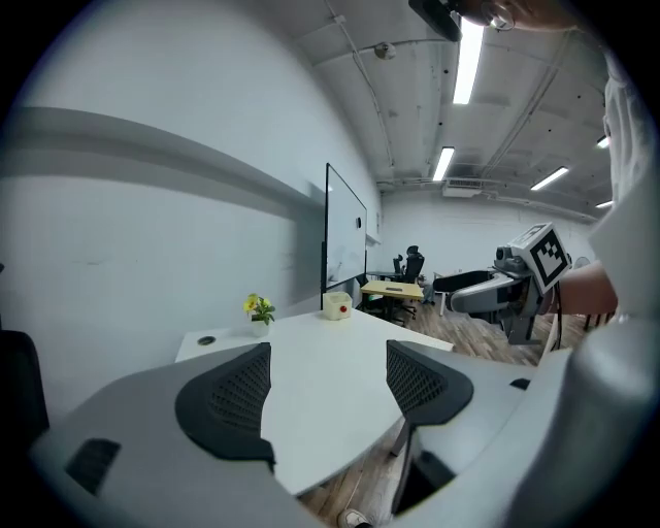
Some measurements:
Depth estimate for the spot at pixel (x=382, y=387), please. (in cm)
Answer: 29.7 cm
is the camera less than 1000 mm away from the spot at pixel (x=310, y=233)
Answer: no
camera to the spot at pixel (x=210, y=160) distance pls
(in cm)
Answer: 53.2 cm
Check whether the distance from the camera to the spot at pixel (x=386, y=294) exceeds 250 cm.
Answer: no
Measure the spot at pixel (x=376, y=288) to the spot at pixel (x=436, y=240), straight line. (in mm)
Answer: 3548 mm
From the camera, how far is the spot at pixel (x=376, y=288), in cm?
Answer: 164.7 cm
